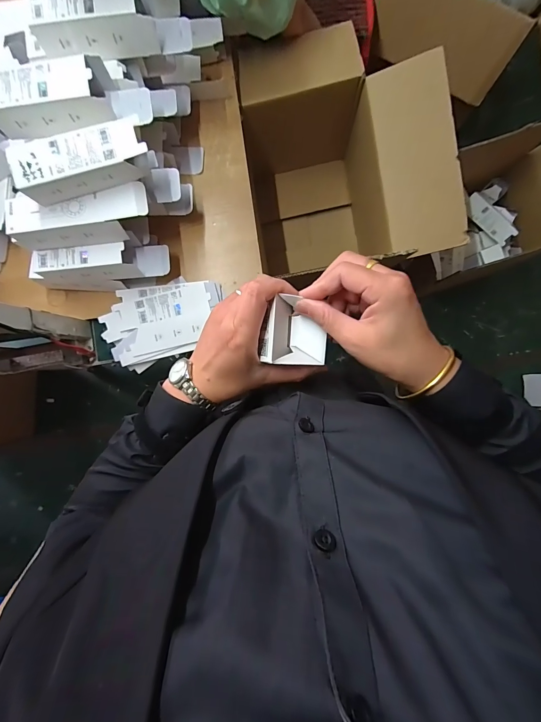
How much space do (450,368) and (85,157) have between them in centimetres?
58.5

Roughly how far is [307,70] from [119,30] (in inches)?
18.33

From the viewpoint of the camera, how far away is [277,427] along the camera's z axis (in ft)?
0.74

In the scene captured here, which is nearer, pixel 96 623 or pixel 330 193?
pixel 96 623

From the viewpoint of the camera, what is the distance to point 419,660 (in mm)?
129

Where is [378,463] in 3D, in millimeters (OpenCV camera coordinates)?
(68, 64, 203)

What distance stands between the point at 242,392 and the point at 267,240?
93.1 centimetres

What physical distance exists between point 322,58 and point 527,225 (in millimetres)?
918

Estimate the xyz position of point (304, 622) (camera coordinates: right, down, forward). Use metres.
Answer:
(0.015, 0.112, 0.140)

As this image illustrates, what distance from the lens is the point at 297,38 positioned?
2.536 feet

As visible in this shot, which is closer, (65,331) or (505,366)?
(65,331)

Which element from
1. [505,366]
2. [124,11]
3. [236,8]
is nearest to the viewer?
[124,11]

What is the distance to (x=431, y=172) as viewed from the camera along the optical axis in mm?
738

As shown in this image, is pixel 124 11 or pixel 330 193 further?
pixel 330 193

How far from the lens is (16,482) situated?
1.56 meters

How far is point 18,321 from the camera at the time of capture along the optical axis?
536 millimetres

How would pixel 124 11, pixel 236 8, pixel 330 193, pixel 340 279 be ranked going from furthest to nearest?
1. pixel 330 193
2. pixel 236 8
3. pixel 124 11
4. pixel 340 279

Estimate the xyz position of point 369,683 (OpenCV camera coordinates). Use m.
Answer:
(0.037, 0.120, 0.121)

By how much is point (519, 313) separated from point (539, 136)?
2.458ft

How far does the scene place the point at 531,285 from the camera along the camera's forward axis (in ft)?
5.27

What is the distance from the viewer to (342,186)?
1.10 m

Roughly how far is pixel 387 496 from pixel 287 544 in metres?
0.06

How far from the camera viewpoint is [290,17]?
28.07 inches
